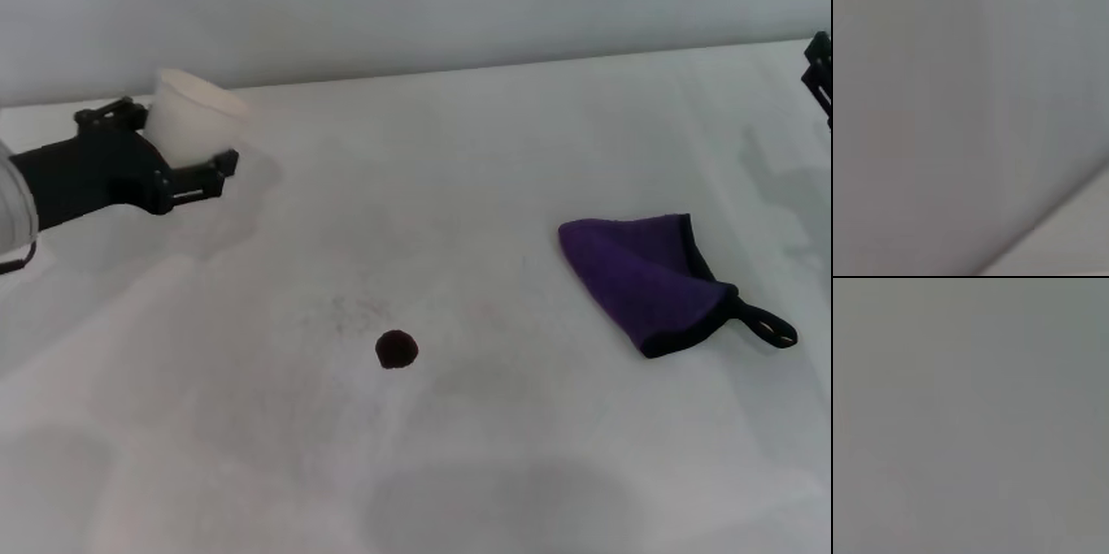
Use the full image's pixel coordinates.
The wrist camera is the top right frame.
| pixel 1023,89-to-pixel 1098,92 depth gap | 4.4 inches |
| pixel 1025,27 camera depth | 16.5 inches |
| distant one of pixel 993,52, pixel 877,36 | pixel 993,52 |
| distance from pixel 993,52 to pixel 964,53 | 1.5 inches |
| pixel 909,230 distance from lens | 13.7 inches |
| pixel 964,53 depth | 14.2 inches |
